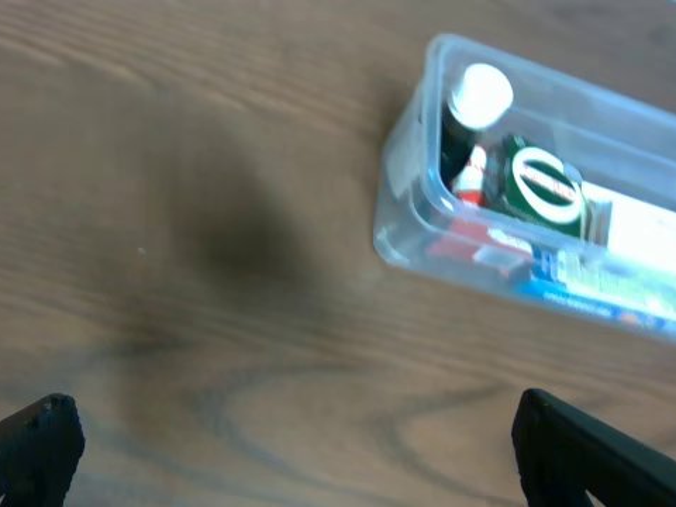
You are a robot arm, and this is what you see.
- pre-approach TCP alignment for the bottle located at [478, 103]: 11 centimetres right and 4 centimetres up
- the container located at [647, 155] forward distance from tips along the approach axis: 27 centimetres
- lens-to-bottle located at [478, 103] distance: 25 centimetres
